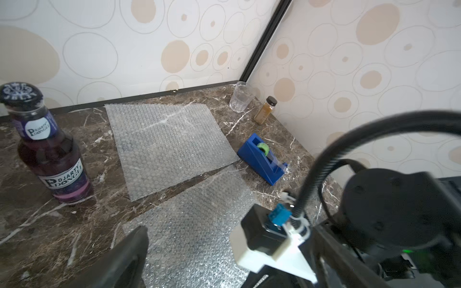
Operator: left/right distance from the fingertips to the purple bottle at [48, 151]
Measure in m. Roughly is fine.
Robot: Left by 0.21 meters
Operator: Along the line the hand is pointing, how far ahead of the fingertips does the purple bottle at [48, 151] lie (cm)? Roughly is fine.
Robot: 11 centimeters
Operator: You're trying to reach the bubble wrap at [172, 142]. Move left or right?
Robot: Left
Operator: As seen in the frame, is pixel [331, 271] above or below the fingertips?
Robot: Below
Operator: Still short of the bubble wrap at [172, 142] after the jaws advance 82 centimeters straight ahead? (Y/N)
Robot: N
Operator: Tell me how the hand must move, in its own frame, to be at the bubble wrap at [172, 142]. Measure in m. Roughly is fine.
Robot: Left by 0.16 meters; down by 0.11 meters; forward by 0.34 meters
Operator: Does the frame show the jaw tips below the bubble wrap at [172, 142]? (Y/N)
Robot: Y
